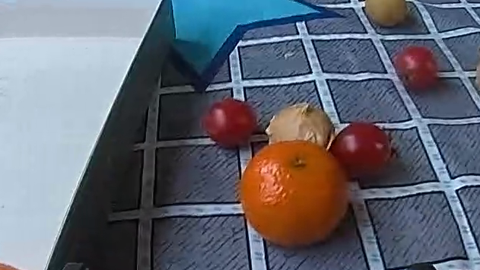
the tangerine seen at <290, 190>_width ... 3.8 centimetres.
